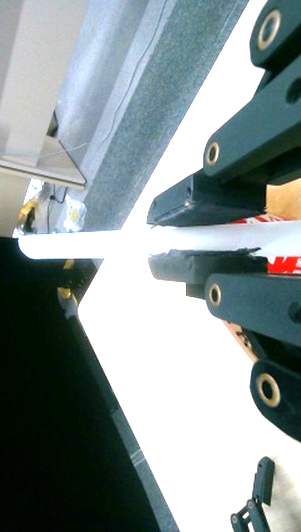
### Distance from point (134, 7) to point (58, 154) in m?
0.89 metres

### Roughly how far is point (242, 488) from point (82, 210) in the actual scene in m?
1.65 metres

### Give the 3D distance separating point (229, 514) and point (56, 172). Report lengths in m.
1.67 metres

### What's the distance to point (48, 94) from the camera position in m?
1.29 metres

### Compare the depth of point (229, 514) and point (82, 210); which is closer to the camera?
point (229, 514)

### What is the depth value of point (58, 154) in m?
1.77 metres

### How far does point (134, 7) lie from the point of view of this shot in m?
1.41 metres

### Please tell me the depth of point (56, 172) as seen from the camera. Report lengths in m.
1.61 metres

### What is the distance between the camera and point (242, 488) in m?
0.33 metres

